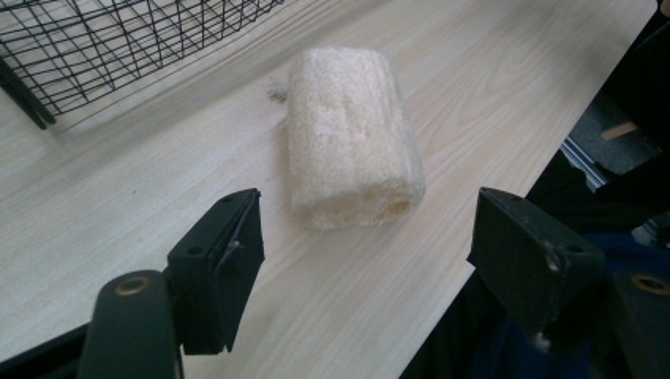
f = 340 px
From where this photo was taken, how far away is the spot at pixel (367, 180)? Approx. 13.8 cm
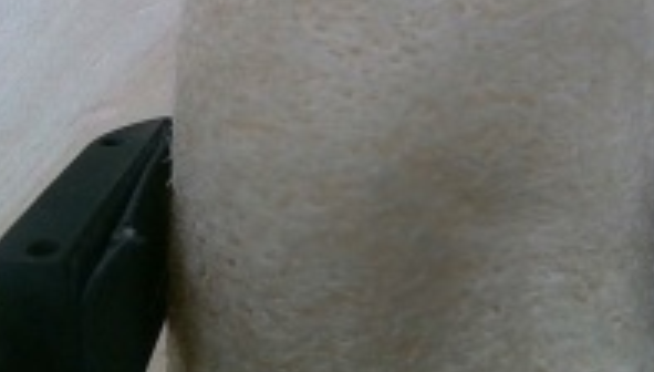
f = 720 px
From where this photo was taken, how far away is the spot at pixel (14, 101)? Approx. 14.8 cm
